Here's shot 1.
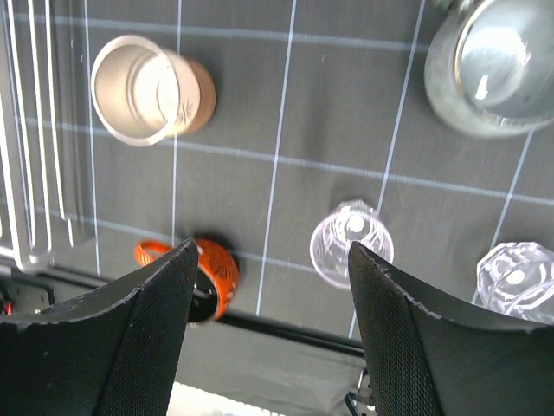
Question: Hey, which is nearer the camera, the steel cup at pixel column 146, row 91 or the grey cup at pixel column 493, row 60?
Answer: the grey cup

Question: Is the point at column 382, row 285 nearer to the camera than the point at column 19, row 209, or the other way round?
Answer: the point at column 382, row 285

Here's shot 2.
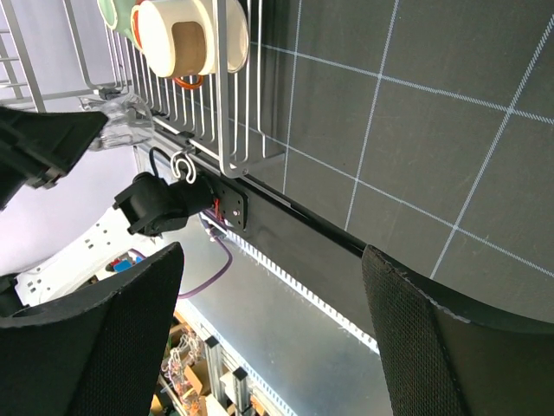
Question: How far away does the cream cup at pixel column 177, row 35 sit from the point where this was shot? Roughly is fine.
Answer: 29 cm

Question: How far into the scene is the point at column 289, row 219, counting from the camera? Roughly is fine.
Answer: 47 cm

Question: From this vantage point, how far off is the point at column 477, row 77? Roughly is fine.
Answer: 25 cm

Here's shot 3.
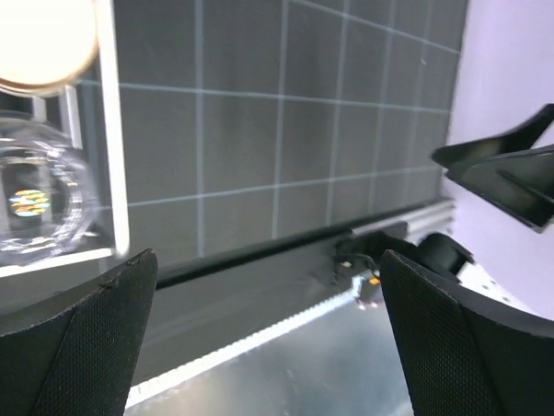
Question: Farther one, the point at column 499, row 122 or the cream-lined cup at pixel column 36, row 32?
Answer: the point at column 499, row 122

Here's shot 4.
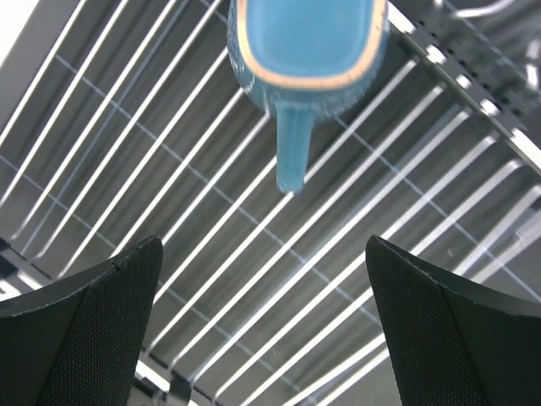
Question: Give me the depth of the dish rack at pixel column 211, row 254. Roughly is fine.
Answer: 30 cm

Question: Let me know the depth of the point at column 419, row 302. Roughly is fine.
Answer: 10 cm

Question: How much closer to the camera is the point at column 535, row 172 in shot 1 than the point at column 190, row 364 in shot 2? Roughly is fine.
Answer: 286 cm

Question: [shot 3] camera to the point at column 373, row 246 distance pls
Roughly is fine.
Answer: 61 cm

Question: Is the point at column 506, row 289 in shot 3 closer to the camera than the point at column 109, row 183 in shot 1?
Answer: no

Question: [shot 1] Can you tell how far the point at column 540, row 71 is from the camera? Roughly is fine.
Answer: 26 cm

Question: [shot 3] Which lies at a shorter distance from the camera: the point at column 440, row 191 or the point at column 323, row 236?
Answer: the point at column 323, row 236

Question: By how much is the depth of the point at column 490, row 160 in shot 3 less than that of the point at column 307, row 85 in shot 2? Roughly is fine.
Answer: 9 cm

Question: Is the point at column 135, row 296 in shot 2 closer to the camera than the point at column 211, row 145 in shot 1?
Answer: yes

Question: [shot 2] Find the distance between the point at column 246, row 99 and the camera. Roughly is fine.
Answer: 44 cm

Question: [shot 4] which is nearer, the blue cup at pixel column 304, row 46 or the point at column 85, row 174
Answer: the blue cup at pixel column 304, row 46

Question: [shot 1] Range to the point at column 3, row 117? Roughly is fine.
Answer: 28 cm

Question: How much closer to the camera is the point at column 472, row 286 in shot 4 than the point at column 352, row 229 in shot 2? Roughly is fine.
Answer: 31 cm

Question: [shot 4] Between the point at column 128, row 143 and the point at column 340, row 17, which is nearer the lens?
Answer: the point at column 340, row 17

